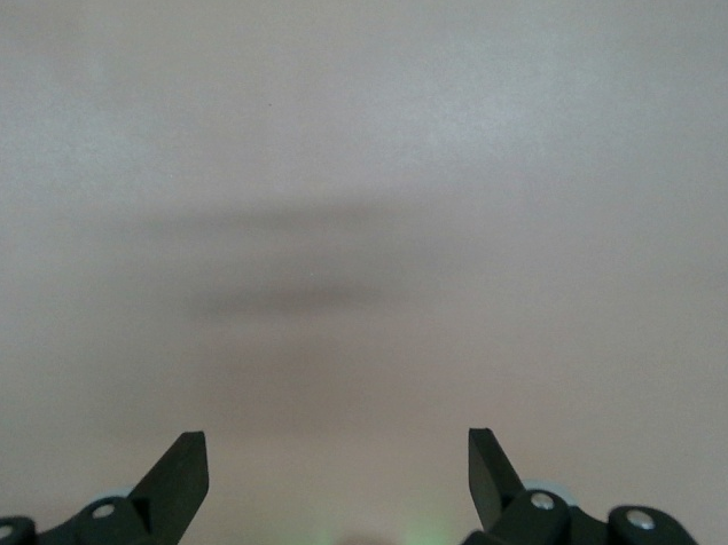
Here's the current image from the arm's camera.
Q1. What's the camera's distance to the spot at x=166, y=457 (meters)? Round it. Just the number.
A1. 0.13

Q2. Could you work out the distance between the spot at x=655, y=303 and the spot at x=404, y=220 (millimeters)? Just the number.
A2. 342

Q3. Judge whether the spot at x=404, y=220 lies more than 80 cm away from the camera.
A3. No

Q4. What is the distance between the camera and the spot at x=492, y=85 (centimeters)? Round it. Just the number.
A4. 51

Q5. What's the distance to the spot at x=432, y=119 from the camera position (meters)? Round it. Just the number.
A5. 0.53

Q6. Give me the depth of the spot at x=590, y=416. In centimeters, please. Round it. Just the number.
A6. 61

